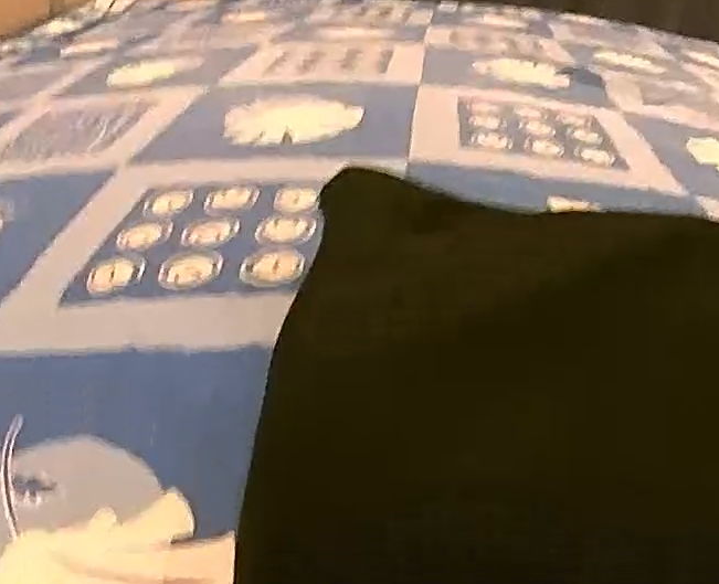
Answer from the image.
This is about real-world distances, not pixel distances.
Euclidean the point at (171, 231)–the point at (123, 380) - 14.6 cm
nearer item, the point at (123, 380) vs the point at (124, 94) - The point at (123, 380)
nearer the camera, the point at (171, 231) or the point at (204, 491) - The point at (204, 491)
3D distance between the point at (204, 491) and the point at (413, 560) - 10.2 cm
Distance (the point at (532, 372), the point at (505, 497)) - 5.1 cm
